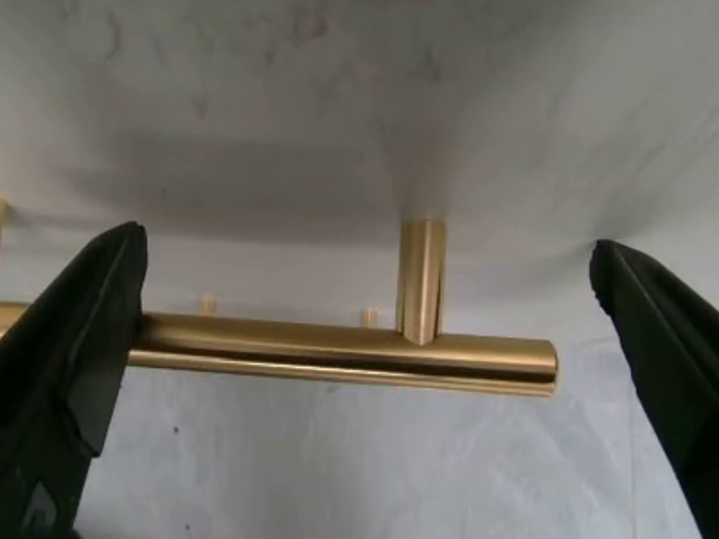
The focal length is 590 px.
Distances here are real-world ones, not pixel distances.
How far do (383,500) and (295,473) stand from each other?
0.259ft

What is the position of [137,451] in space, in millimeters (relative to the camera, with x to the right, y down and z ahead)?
(-196, 161, 510)

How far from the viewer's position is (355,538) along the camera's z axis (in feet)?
1.64

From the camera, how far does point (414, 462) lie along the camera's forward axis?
0.51m

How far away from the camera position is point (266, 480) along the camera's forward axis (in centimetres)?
50.7

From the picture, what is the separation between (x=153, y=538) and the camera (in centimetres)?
49.6

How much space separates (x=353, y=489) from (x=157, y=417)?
0.18 meters

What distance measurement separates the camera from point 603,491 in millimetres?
511

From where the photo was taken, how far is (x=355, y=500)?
0.51 metres

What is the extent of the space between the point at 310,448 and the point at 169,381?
13.9cm

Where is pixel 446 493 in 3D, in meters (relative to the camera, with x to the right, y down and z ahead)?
(0.074, 0.191, 0.507)

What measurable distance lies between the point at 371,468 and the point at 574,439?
0.587 ft

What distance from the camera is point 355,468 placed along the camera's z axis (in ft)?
1.67

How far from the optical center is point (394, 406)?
52.2cm

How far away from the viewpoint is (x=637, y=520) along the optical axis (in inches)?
19.92

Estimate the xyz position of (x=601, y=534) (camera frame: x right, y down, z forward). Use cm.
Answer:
(20.2, 22.3, 50.2)
